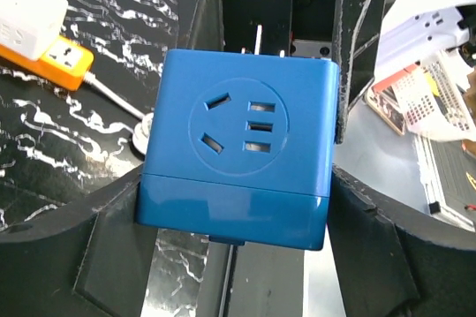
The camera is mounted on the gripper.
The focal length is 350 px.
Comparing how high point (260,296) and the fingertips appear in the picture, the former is lower.
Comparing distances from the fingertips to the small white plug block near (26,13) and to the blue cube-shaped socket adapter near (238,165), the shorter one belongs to the blue cube-shaped socket adapter.
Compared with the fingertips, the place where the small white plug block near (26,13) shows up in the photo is higher.
